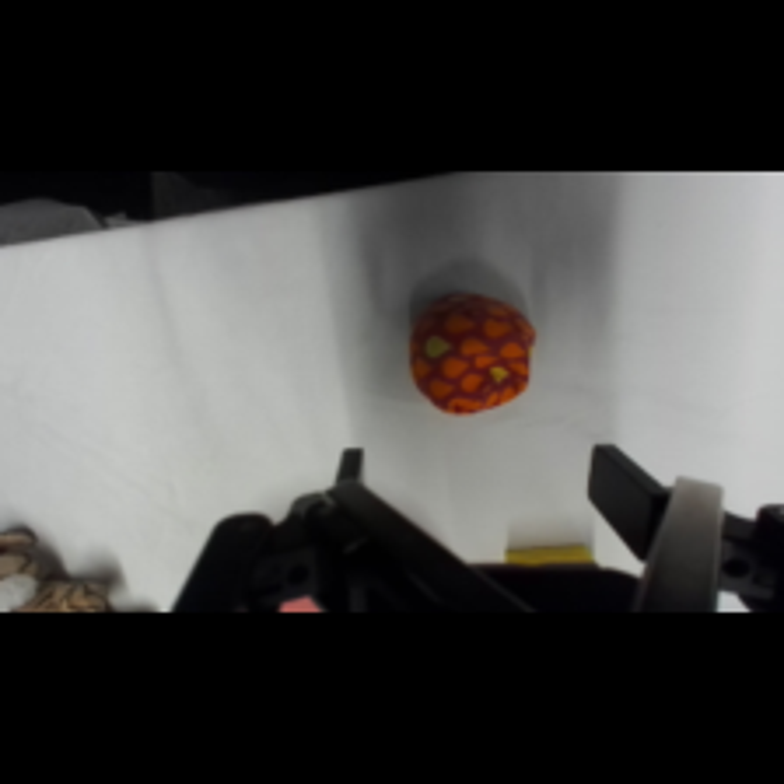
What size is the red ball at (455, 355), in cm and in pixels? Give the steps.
Real span ≈ 6.1 cm
Endpoints: (411, 355), (530, 355)
Apparent span = 530 - 411 = 119 px
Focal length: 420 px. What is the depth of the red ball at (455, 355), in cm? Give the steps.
Distance = focal length · real span / apparent span = 420 · 6.1 / 119 = 21.5 cm
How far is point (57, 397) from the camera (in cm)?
27.9
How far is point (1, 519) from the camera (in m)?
0.306
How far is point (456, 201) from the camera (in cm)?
23.7
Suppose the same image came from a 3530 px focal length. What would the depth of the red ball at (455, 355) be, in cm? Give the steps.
Distance = focal length · real span / apparent span = 3530 · 6.1 / 119 = 180.9 cm
